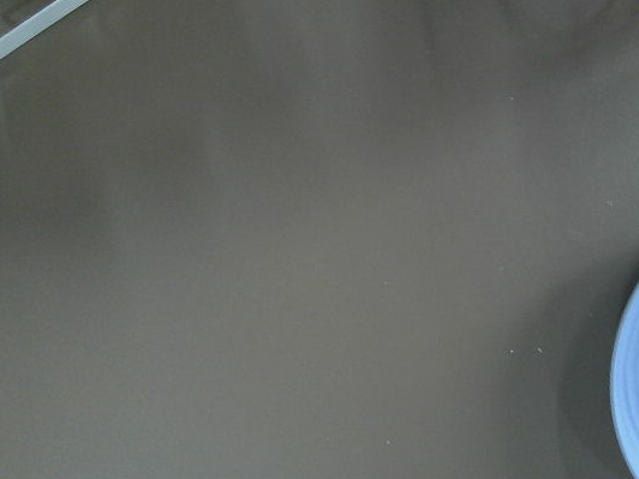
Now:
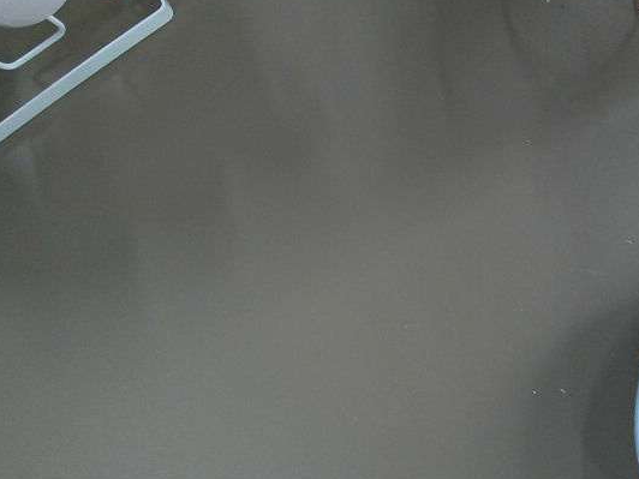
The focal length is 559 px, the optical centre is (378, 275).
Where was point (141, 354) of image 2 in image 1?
[112, 307]
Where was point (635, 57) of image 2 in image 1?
[620, 16]
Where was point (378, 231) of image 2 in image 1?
[359, 185]
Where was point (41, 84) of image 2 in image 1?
[11, 22]
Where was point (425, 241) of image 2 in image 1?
[406, 197]
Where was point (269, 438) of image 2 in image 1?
[244, 394]
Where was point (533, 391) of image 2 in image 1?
[511, 351]
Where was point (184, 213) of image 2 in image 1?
[159, 162]
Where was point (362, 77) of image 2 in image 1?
[345, 27]
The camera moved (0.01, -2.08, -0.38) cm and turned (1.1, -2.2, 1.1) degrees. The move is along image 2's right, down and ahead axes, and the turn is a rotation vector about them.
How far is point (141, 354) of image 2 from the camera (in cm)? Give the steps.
In image 1: (112, 307)
Lens distortion: small
Corrected for the turn = (112, 307) rotated by (-1.1, 2.2, -1.1) degrees = (138, 322)
Disparity in y = 322 - 354 = -32 px
Pixels from centre = 322 - 275 = 47 px
Depth = (focal length * move down - pixels from centre * move ahead) / disparity = (559 * (-2.08) - 47 * (-0.38)) / (-32) = (-1162.72 - (-17.86)) / (-32) = -1144.86 / (-32) = 35.8 cm
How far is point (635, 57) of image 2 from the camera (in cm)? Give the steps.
In image 1: (620, 16)
Lens distortion: small
Corrected for the turn = (620, 16) rotated by (-1.1, 2.2, -1.1) degrees = (639, 20)
Disparity in y = 20 - 57 = -37 px
Pixels from centre = 20 - 275 = -255 px
Depth = (focal length * move down - pixels from centre * move ahead) / disparity = (559 * (-2.08) - (-255) * (-0.38)) / (-37) = (-1162.72 - 96.9) / (-37) = -1259.62 / (-37) = 34.0 cm
